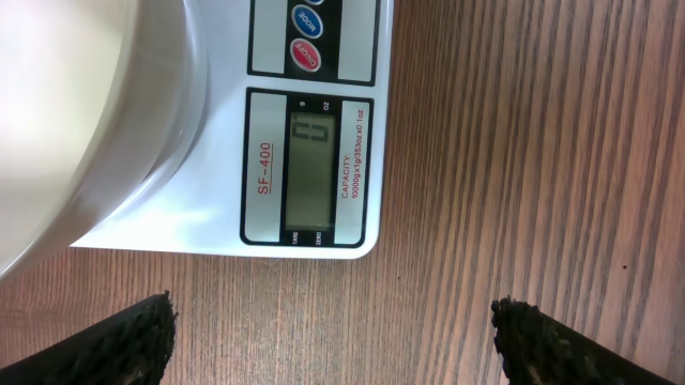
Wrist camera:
Tell me the along-axis distance from the gripper's tips to the scale near (270, 194). Answer in a sentence. Answer: To be level with the scale near (270, 194), the gripper must still advance 0.065 m.
In the end effector frame, what up/down move lines me up with the scale near (270, 194)? Answer in a sentence. Answer: The up/down move of the end effector in its own frame that lines it up with the scale near (270, 194) is 0.005 m up.
do i go right to grab the scale near (270, 194)? Yes or no? Answer: no
